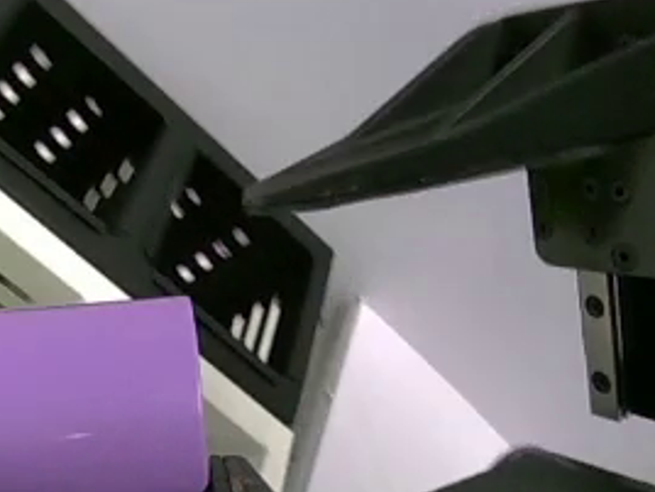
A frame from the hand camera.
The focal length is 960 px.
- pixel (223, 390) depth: 36 centimeters
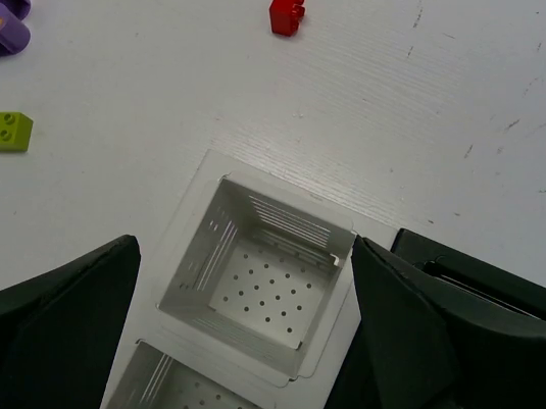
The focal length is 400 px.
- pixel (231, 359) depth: 19 centimeters
